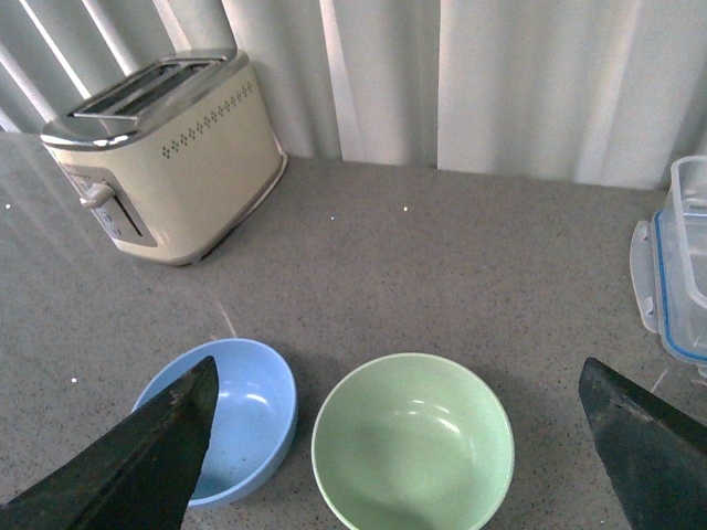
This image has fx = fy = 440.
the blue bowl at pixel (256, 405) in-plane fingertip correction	9 cm left, 22 cm down.
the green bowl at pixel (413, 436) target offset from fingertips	4 cm right, 21 cm down, 15 cm forward.
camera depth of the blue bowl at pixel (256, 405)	38 cm.
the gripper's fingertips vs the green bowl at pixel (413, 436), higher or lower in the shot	Higher.
